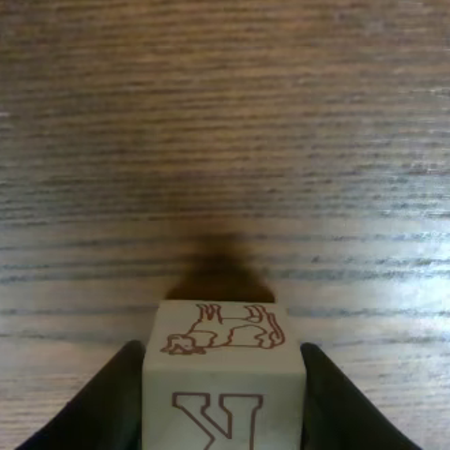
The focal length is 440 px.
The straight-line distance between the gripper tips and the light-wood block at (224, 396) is 1.7 centimeters.
